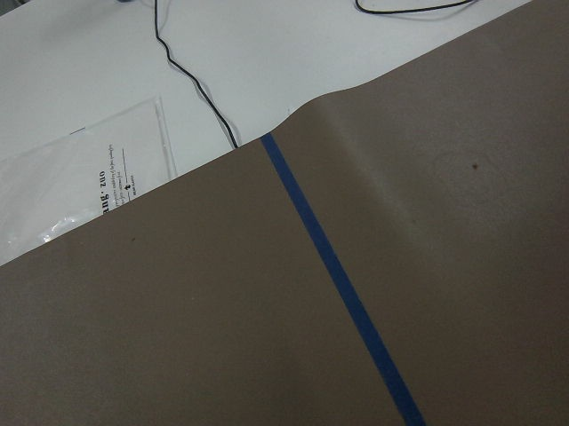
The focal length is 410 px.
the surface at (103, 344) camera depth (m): 0.298
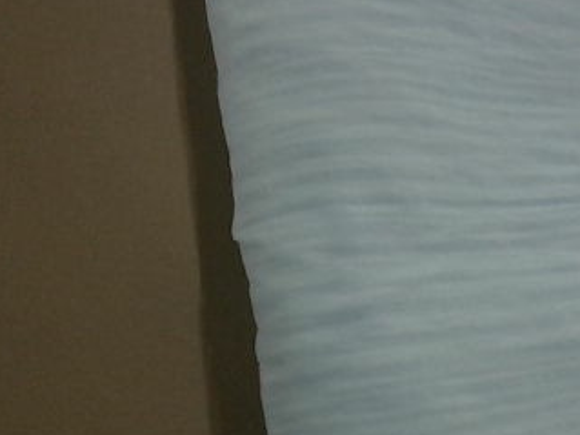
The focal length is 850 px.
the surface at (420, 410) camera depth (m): 0.168
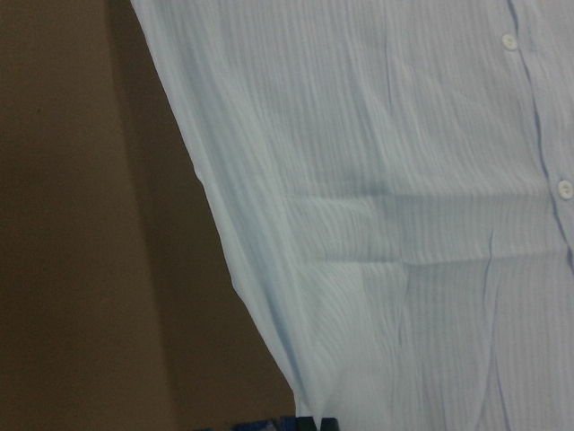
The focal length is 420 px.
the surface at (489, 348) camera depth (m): 0.248
